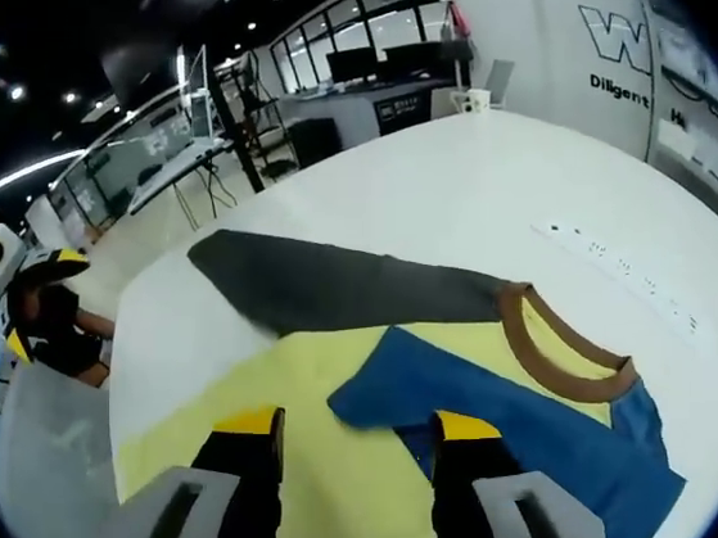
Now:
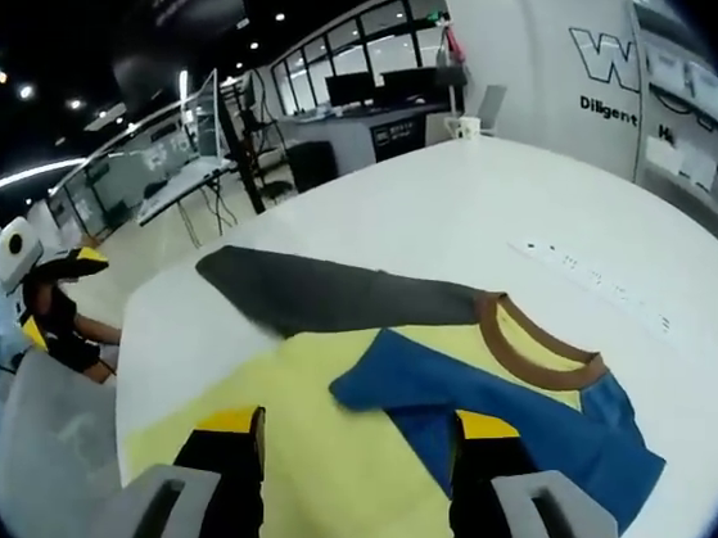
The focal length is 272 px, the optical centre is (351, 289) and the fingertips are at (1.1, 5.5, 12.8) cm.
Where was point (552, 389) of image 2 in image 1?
[582, 401]
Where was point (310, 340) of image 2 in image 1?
[308, 340]
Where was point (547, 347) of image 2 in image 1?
[578, 351]
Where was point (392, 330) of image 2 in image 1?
[401, 328]
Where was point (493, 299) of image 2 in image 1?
[518, 292]
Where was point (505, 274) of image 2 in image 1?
[525, 258]
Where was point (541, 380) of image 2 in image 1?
[570, 391]
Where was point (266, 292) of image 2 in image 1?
[262, 282]
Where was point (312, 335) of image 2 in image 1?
[310, 334]
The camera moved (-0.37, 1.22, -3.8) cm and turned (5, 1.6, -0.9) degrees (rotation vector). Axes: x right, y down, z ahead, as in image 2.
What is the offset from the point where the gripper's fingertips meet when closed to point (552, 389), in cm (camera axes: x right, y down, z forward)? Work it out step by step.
Same point in image 1: (582, 401)
Lens distortion: too large to triangulate
Estimated depth ≈ 16.4 cm
Right of the camera ≈ 16.3 cm
Down from the camera ≈ 8.1 cm
From the fingertips = (right, down, depth) - fingertips = (16.3, 8.1, 16.4) - (1.1, 5.5, 12.8) = (15.2, 2.6, 3.6) cm
Is that point where the fingertips would close? no
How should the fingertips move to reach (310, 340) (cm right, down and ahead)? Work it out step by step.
Same point in image 1: (308, 340)
Lens distortion: small
Without the rotation = (308, 340) rotated by (-5, -1.6, 0.9) degrees = (298, 365)
Parallax in y = 365 - 340 = 25 px
Pixels from centre = 365 - 289 = 76 px
Depth = (focal length × move down - pixels from centre × move ahead) / parallax = (272 × 1.22 - 76 × (-3.8)) / 25 = (331.84 - (-288.8)) / 25 = 620.64 / 25 = 24.8 cm
Right of the camera ≈ -3.9 cm
Down from the camera ≈ 4.8 cm
From the fingertips = (right, down, depth) - fingertips = (-3.9, 4.8, 24.8) - (1.1, 5.5, 12.8) = (-5.0, -0.7, 12.0) cm
Is that point where the fingertips would close? no
